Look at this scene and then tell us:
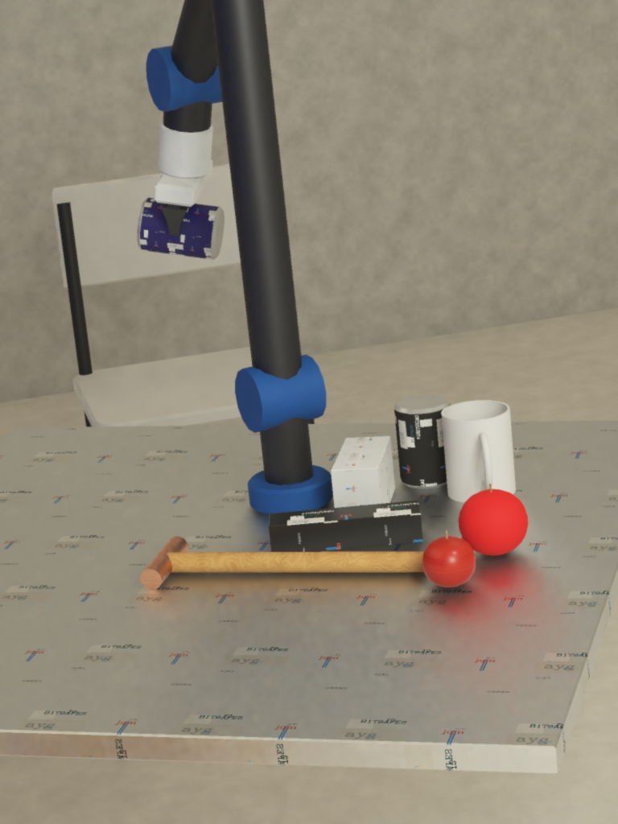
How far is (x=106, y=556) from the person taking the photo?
2.689 m

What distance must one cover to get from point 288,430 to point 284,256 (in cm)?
22.7

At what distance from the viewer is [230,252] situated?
4.419 meters

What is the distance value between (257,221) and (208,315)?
336.5cm

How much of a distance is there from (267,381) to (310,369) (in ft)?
0.203

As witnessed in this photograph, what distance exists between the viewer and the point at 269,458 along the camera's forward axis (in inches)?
109.37

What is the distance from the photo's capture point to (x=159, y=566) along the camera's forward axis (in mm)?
2566

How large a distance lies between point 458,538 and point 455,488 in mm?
291

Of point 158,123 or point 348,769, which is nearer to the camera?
point 348,769

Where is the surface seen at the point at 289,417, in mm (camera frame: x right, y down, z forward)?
(-25, 7, 2751)

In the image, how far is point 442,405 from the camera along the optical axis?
2.796 meters

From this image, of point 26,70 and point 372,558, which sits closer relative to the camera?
point 372,558

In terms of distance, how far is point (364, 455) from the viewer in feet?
8.998

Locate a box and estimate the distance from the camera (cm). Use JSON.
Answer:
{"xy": [346, 527], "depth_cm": 262.3}

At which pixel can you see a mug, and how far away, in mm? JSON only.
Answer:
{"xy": [478, 448], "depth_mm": 2723}

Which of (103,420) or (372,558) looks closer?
(372,558)

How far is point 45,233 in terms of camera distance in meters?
5.876

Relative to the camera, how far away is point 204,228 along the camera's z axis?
2932mm

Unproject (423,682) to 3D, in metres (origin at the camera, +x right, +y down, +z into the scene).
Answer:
(0.120, 0.283, 2.229)
